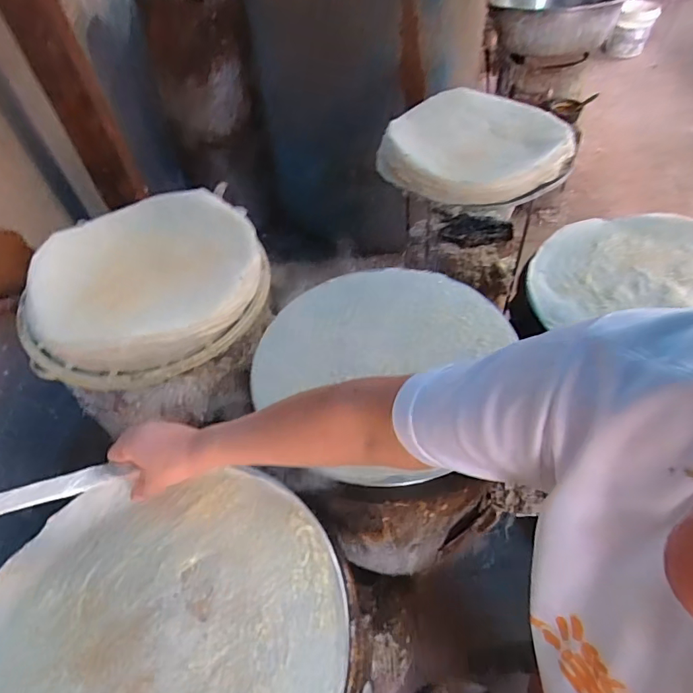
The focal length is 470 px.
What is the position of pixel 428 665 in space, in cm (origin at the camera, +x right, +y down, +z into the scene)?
(19.8, 77.0, 114.0)

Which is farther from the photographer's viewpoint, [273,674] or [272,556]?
[272,556]

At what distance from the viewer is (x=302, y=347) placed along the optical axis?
68.0 cm

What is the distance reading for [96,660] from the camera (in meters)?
0.456

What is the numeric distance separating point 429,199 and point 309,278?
4.251 ft

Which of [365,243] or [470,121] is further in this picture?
[365,243]

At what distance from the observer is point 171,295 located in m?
0.753

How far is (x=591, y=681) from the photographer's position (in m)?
0.280

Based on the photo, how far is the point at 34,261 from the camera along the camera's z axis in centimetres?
81.1

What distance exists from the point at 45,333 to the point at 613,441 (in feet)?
2.589

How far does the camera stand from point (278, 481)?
1.848 ft

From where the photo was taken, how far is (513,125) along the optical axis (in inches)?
39.10

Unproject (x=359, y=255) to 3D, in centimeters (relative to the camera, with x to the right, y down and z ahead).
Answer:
(5.7, -40.5, 211.0)

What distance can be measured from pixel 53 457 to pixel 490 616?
1110mm

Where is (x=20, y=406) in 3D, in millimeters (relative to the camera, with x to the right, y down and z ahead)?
(-642, 119, 931)

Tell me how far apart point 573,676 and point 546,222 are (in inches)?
86.79

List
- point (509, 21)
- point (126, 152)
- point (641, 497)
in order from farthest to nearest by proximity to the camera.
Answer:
1. point (509, 21)
2. point (126, 152)
3. point (641, 497)

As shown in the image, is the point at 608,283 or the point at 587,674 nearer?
the point at 587,674

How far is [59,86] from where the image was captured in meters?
1.154

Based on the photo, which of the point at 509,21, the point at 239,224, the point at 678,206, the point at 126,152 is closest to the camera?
the point at 239,224

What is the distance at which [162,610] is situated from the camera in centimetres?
48.0

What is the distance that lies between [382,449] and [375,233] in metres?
1.727

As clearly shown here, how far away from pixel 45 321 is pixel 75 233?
18.3 centimetres
